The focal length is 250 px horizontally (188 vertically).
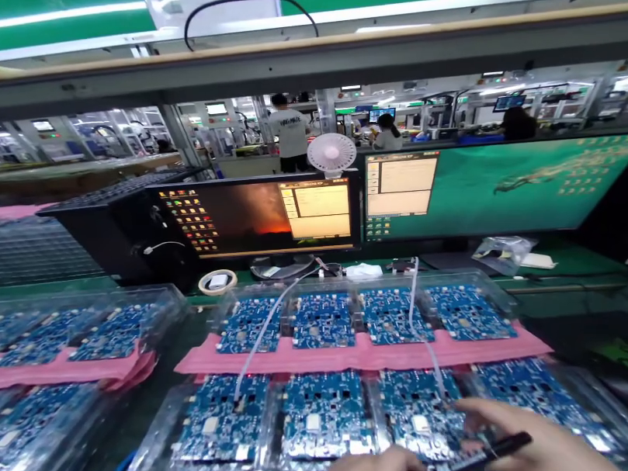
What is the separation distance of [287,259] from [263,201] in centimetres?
27.7

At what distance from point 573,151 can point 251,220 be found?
707 millimetres

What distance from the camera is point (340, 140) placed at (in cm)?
44.5

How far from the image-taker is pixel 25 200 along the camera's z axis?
107.5 centimetres

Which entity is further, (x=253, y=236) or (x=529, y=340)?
(x=253, y=236)

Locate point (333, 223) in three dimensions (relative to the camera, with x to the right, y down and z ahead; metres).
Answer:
(0.049, -0.041, 0.605)

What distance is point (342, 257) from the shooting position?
82.6 cm

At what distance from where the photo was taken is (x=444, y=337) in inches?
17.35

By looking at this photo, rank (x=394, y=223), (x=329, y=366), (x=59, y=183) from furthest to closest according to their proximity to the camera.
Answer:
(x=59, y=183), (x=394, y=223), (x=329, y=366)

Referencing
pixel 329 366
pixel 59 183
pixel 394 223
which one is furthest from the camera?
pixel 59 183

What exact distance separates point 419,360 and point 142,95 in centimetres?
103.8

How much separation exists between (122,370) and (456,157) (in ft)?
2.499

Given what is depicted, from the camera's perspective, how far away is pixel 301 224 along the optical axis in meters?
0.606

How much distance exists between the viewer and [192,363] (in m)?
0.438

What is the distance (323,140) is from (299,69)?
0.542ft

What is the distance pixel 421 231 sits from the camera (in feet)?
2.040

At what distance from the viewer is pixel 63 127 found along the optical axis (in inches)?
134.74

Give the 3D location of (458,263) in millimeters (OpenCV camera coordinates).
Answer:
(383, 94, 654)

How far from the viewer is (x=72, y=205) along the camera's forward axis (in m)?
0.468

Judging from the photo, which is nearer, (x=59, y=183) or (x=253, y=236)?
(x=253, y=236)

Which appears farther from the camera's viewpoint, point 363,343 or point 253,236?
point 253,236

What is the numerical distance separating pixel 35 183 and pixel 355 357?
147.1 cm

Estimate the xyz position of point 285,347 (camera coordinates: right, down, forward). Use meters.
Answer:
(-0.049, 0.252, 0.453)
